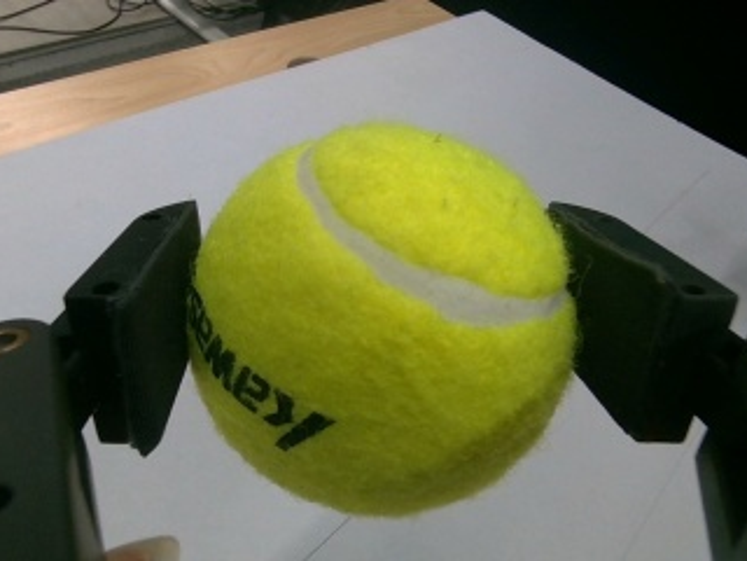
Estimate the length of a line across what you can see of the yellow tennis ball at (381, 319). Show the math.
Real size: about 6.2 cm
Edge pixels: (194, 319), (573, 319)
Size in pixels = 573 - 194 = 379 px
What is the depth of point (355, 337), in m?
0.07
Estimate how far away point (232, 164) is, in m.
0.35
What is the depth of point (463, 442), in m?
0.07
